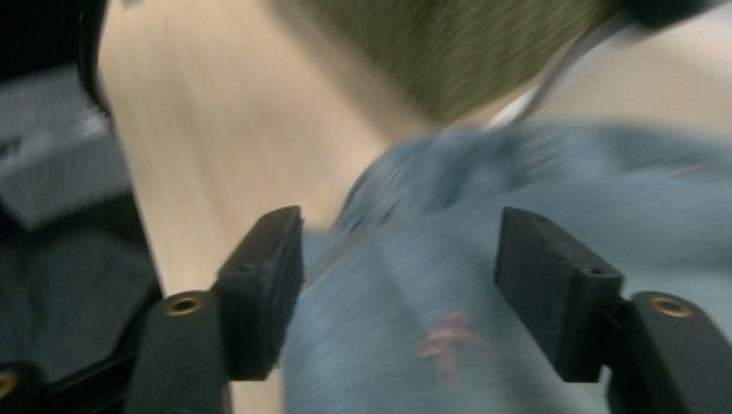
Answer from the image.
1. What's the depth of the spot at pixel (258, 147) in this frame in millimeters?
Around 275 millimetres.
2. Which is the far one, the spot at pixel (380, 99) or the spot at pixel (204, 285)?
The spot at pixel (380, 99).
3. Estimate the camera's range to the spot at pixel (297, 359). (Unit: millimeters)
Around 179 millimetres.
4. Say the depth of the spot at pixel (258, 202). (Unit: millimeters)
Around 250 millimetres.
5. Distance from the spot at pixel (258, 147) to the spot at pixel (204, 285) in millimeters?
Around 106 millimetres.
